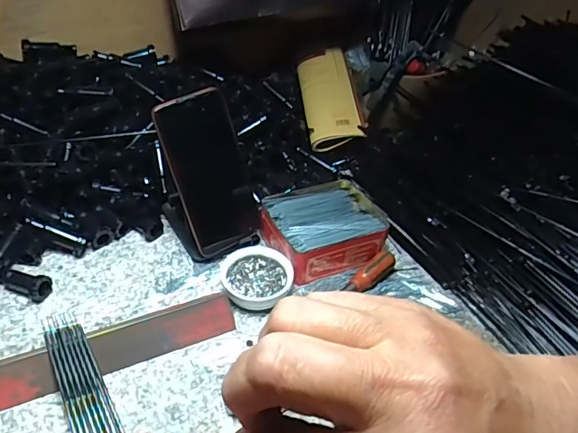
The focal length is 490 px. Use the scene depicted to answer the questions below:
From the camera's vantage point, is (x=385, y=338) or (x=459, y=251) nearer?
(x=385, y=338)

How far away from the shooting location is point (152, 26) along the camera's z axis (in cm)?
69.6

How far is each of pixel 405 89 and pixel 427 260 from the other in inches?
13.09

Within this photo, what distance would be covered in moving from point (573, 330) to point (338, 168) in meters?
0.34

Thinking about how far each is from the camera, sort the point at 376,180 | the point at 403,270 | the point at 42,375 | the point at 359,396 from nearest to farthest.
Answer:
1. the point at 359,396
2. the point at 42,375
3. the point at 403,270
4. the point at 376,180

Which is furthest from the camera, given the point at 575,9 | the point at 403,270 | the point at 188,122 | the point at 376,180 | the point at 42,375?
the point at 575,9

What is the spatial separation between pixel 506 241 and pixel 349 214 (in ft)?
0.57

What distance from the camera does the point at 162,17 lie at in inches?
27.46

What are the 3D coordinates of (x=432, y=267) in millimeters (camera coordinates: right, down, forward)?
(164, 58, 565)

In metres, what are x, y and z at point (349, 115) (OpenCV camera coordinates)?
(0.088, -0.146, 0.706)

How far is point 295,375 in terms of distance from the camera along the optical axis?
0.14m

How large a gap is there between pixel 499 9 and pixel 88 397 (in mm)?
808

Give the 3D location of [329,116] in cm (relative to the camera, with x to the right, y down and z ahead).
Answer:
(5.8, -14.5, 70.1)

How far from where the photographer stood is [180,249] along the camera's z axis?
0.55 m

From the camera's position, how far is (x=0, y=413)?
1.287ft

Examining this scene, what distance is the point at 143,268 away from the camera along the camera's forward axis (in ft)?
1.73

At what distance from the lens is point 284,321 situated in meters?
0.16

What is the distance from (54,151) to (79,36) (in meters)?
0.20

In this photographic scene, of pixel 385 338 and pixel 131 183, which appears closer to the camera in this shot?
pixel 385 338

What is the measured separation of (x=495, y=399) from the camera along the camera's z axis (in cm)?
15.5

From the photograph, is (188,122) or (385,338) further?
(188,122)

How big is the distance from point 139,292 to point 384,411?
16.01 inches

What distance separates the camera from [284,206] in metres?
0.57
